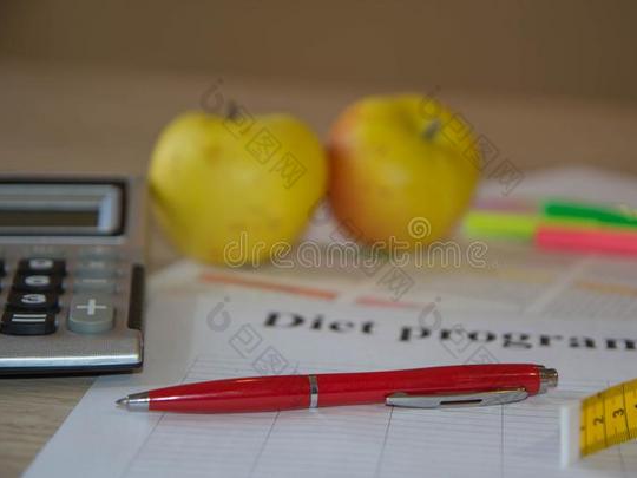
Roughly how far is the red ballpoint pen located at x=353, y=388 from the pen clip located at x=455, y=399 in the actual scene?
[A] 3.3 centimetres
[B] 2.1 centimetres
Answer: [A]
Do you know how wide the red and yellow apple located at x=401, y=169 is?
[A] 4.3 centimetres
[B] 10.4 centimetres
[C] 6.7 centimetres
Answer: [C]
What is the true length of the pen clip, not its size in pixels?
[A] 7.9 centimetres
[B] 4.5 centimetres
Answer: [B]
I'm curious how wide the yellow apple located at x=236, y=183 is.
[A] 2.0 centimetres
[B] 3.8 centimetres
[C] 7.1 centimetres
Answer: [C]
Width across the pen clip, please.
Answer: 0.4 centimetres
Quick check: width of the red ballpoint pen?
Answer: 0.9 centimetres
